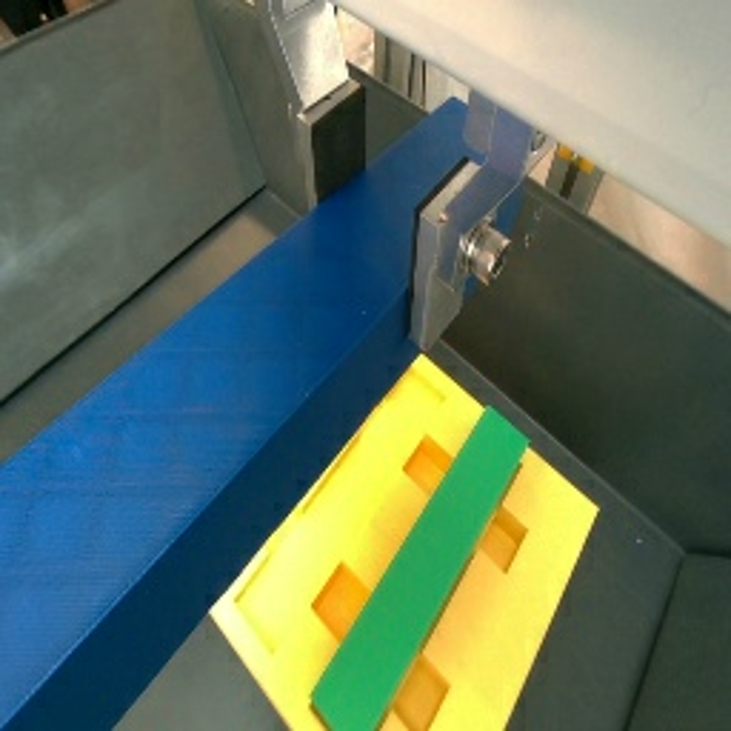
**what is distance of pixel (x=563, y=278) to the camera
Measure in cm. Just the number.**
36.6

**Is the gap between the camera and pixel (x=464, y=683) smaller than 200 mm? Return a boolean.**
false

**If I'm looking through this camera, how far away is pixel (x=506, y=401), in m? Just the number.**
0.442

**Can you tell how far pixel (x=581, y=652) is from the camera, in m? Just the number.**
0.344

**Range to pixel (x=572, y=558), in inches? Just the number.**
12.7

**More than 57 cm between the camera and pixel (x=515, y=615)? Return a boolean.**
false

